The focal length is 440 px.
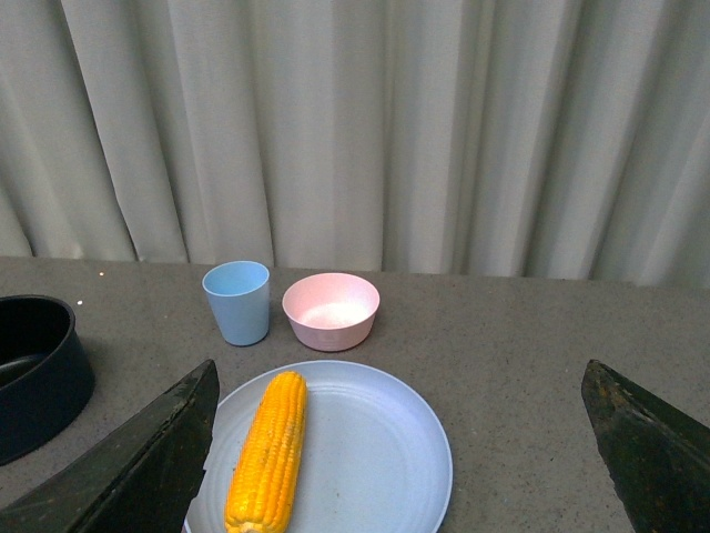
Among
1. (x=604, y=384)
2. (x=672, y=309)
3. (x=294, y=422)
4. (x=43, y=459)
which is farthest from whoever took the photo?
(x=672, y=309)

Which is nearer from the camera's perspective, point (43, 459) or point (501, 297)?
point (43, 459)

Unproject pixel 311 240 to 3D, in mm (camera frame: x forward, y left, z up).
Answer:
(686, 69, 49)

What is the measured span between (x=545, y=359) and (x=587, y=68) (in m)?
0.38

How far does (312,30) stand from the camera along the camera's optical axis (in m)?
0.52

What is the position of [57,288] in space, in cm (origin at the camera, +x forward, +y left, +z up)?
(66.7, 45.5, -2.5)

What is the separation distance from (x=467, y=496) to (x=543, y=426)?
11.5 cm

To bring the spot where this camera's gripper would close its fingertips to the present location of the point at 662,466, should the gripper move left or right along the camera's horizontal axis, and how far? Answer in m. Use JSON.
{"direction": "right", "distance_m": 0.046}

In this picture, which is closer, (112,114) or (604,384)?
(604,384)

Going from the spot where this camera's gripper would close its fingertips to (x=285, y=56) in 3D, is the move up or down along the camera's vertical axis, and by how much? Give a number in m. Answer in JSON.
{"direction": "up", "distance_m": 0.294}

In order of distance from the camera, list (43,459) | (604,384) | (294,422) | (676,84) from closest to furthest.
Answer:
1. (604,384)
2. (294,422)
3. (43,459)
4. (676,84)

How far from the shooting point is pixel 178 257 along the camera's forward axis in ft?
2.39

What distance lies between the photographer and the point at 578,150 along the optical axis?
0.61m

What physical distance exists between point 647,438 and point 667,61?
644 mm

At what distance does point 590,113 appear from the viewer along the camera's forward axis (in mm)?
577

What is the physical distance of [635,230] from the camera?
657 mm

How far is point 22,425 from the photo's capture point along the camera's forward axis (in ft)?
1.31

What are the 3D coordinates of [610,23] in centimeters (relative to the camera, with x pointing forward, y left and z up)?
(52.4, -30.6, 29.7)

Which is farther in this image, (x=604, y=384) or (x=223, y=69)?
(x=223, y=69)

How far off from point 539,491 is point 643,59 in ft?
1.65

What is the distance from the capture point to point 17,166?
0.67 metres

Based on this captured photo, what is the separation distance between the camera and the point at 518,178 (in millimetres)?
619

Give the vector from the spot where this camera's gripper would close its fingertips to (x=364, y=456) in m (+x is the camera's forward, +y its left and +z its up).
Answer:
(0.299, 0.000, -0.145)

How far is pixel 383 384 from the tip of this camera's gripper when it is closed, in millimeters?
363

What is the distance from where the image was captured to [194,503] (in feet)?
1.13

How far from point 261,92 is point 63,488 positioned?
0.60 m

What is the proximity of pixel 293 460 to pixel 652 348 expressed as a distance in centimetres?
45.4
